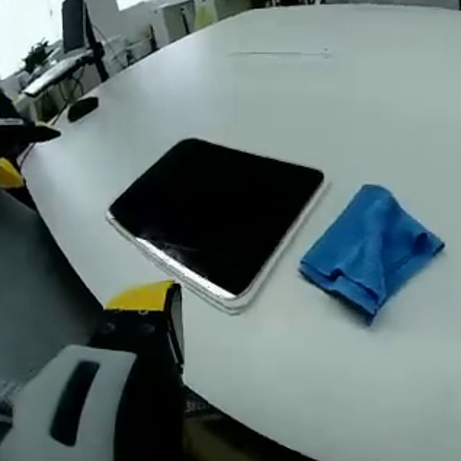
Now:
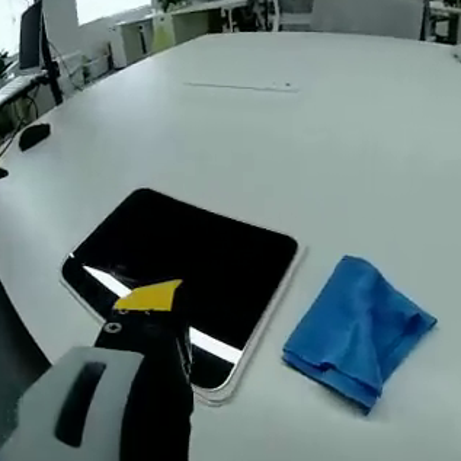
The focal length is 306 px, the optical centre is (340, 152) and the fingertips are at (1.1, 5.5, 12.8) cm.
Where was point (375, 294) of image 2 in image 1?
[388, 217]
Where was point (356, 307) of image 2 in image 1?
[369, 228]
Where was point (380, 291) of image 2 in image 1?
[392, 215]
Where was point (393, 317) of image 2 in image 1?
[402, 237]
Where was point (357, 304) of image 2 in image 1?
[370, 226]
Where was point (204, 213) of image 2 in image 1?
[241, 154]
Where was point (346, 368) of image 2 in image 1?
[353, 273]
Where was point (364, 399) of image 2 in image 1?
[367, 304]
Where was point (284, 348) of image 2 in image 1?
[302, 260]
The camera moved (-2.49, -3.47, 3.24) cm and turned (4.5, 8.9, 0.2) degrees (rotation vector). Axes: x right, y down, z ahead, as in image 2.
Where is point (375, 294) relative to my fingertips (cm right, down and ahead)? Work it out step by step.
Same point in image 1: (388, 217)
Lens distortion: too large to triangulate
Estimated depth: about 20.7 cm
Right of the camera: about 2.6 cm
Down from the camera: about 10.4 cm
Offset = (right, down, depth) - fingertips = (2.6, 10.4, 20.7) - (1.1, 5.5, 12.8) = (1.5, 4.9, 7.9) cm
Between the fingers? no
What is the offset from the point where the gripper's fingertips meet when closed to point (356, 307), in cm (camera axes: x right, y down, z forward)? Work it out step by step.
Same point in image 1: (369, 228)
Lens distortion: too large to triangulate
Estimated depth: about 19.6 cm
Right of the camera: about 1.1 cm
Down from the camera: about 10.9 cm
Offset = (right, down, depth) - fingertips = (1.1, 10.9, 19.6) - (1.1, 5.5, 12.8) = (0.0, 5.4, 6.8) cm
Between the fingers? no
